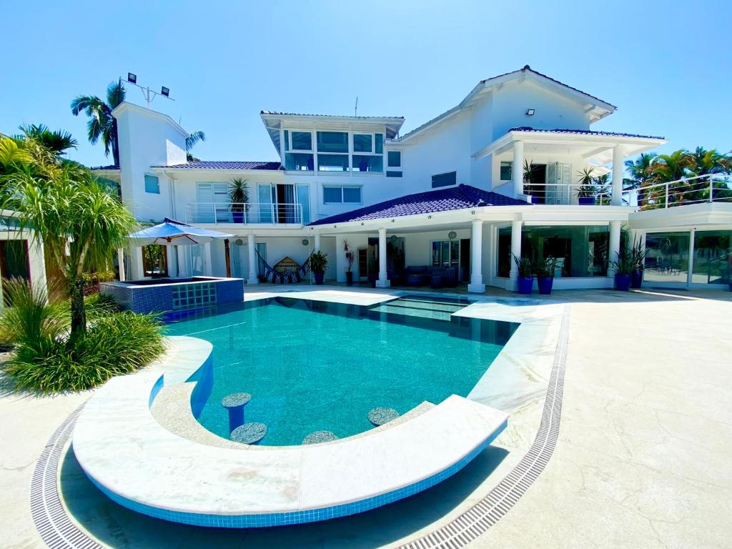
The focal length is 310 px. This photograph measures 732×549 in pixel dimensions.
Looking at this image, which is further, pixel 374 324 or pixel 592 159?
pixel 592 159

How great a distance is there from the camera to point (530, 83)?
14625 mm

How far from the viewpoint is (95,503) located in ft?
8.17

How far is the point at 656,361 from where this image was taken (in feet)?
17.3

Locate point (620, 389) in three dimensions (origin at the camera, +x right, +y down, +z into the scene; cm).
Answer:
(348, 157, 430)

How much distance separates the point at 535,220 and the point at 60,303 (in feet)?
49.5

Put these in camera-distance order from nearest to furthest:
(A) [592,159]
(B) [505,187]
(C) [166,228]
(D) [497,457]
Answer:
(D) [497,457]
(C) [166,228]
(B) [505,187]
(A) [592,159]

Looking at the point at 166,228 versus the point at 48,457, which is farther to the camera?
the point at 166,228

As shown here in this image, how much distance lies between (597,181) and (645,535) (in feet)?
85.6

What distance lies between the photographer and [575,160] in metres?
15.6

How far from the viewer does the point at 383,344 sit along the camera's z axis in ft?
24.7

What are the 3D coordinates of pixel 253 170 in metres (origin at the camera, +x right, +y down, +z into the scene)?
(-6.36, -5.87, 17.75)

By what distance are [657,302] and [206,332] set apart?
14.4 metres

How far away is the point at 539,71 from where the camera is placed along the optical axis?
46.5 feet

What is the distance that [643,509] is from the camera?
2303mm

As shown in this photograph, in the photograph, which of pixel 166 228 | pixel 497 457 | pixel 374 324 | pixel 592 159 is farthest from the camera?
pixel 592 159

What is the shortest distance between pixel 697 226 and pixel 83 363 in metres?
21.3

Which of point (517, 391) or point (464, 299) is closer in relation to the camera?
point (517, 391)

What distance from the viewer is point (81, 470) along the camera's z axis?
2.87m

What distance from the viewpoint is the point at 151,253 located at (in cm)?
2272

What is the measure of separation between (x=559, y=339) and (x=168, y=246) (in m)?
19.3

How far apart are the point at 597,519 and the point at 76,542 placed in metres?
3.60

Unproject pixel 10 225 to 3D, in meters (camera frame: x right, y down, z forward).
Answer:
(-8.20, -1.13, 7.25)
